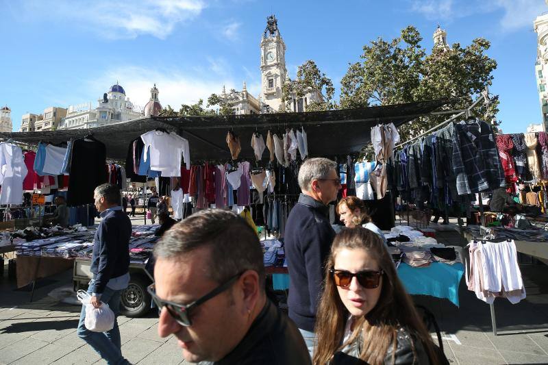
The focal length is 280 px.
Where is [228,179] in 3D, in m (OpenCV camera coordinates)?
(-0.99, -0.06, 6.17)

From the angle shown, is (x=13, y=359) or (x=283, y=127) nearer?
(x=13, y=359)

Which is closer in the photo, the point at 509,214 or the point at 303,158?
the point at 303,158

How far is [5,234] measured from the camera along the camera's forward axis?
6.15m

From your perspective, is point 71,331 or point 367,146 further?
point 367,146

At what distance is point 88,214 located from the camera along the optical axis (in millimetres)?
10516

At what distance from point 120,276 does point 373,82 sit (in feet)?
52.7

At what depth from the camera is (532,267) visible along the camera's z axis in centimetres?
709

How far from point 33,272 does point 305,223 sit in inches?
239

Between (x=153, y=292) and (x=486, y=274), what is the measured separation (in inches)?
171

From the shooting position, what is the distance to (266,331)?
0.86 metres

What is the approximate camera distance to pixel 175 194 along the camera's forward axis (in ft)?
19.2

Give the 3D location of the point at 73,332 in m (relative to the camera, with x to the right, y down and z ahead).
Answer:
(-2.94, 2.20, 4.18)

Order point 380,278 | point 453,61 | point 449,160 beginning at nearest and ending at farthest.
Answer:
point 380,278, point 449,160, point 453,61

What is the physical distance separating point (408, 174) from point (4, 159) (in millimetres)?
8573

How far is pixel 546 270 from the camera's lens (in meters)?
6.81

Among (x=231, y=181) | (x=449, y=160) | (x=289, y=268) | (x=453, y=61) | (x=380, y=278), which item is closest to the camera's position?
(x=380, y=278)

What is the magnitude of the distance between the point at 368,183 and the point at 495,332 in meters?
3.21

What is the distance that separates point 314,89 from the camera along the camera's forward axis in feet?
73.3

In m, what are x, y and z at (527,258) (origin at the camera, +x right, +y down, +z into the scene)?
(6.89, 2.06, 7.73)

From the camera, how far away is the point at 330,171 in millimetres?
2367

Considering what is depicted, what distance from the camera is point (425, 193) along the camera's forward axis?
244 inches

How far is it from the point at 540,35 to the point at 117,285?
51207 millimetres
